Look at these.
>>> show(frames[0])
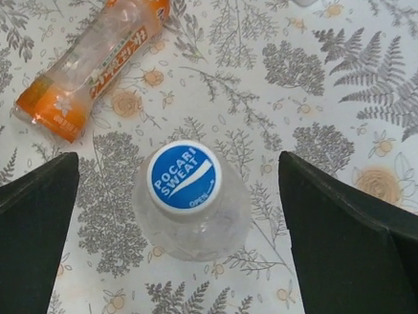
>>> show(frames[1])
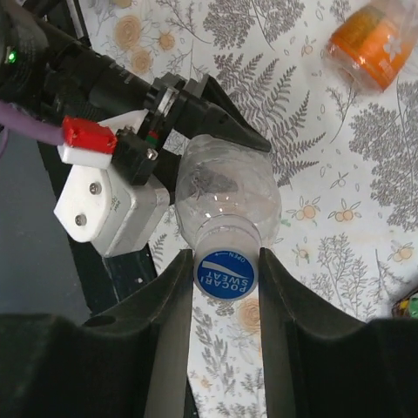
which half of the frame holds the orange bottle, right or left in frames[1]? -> Right.
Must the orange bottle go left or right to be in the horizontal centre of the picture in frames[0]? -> Right.
